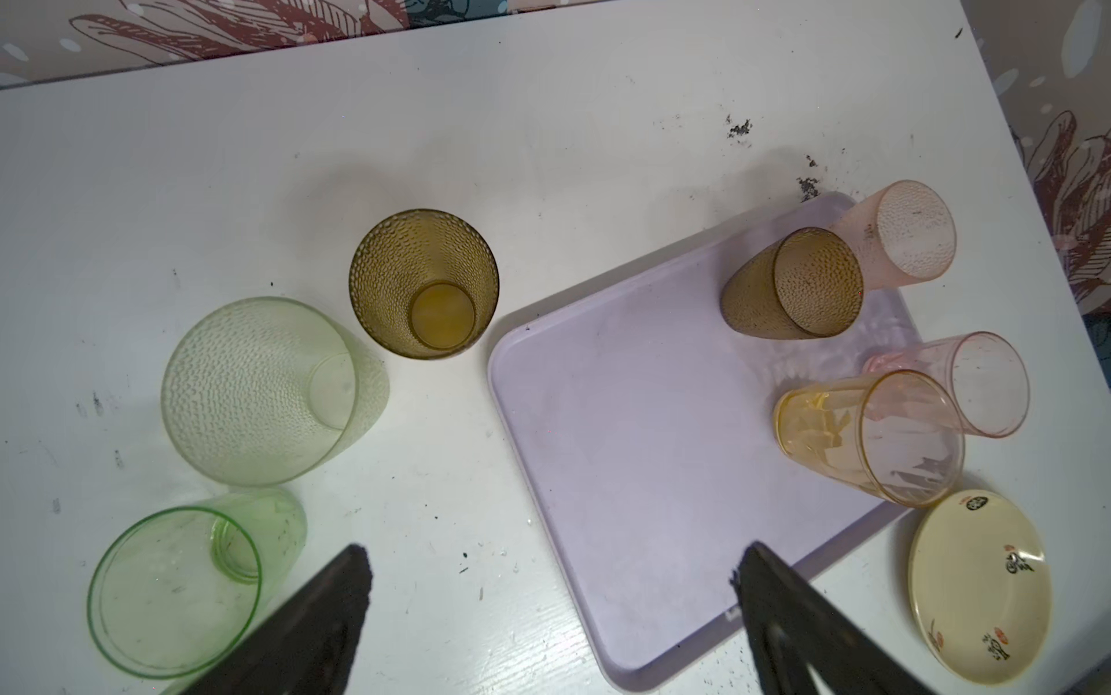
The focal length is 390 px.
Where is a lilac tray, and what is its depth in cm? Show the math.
Pixel: (634, 394)
Edges: (655, 266), (786, 561)
Span in the image = sqrt((786 - 655)^2 + (561 - 266)^2) = 323 px
Physical span: about 25.5 cm
Distance = focal length * physical span / span in the image = 390 * 25.5 / 323 = 30.8 cm
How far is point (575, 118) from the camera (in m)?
0.343
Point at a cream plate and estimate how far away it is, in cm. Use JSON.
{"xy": [981, 595], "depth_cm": 35.6}
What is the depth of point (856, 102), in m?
0.401
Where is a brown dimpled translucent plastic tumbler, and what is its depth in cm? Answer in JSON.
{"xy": [816, 288], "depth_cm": 30.9}
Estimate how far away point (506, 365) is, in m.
0.304
